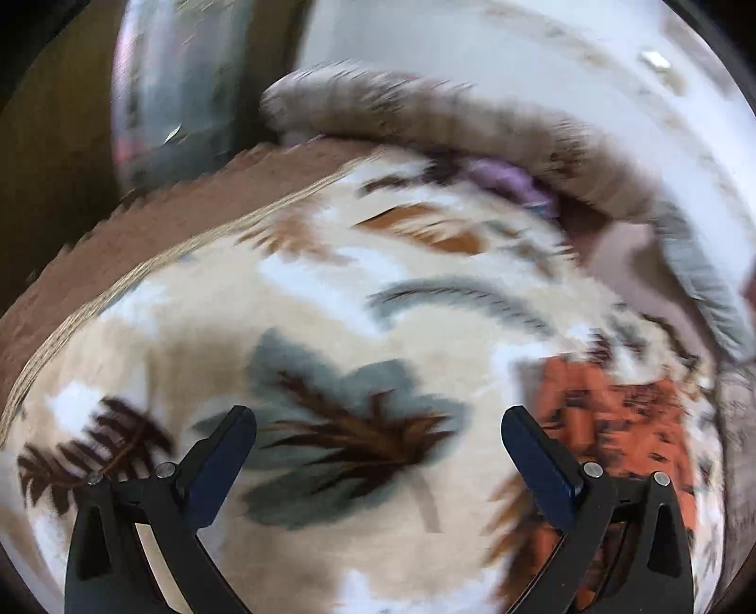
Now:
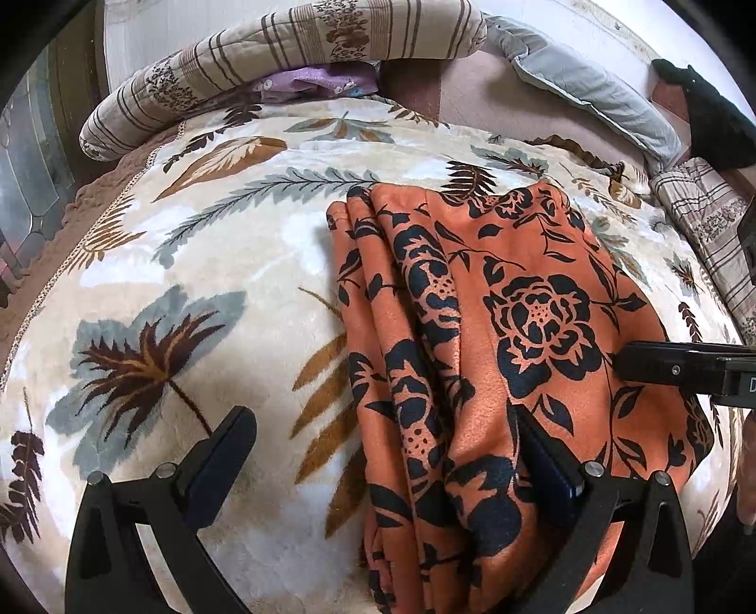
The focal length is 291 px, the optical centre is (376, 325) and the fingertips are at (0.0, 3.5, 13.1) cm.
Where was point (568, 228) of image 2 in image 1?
[672, 429]
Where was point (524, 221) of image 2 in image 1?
[648, 419]
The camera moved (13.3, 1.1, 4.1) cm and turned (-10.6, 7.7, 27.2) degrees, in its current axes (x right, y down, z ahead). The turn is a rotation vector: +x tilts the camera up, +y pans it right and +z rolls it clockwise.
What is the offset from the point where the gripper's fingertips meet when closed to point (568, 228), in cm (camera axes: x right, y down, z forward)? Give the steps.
Match in image 1: (672, 429)
Lens distortion: too large to triangulate
Depth by eye ≈ 17.6 cm
Right of the camera ≈ 14.5 cm
Down from the camera ≈ -7.3 cm
Offset = (right, down, depth) - fingertips = (14.5, -7.3, 17.6) - (0.0, 3.5, 13.1) = (14.5, -10.8, 4.5) cm
Between the fingers? no
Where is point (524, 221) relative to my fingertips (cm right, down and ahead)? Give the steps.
Match in image 1: (648, 419)
Lens distortion: too large to triangulate
Depth by eye ≈ 18.0 cm
Right of the camera ≈ 10.6 cm
Down from the camera ≈ -7.5 cm
Offset = (right, down, depth) - fingertips = (10.6, -7.5, 18.0) - (0.0, 3.5, 13.1) = (10.6, -11.0, 4.9) cm
Between the fingers? no
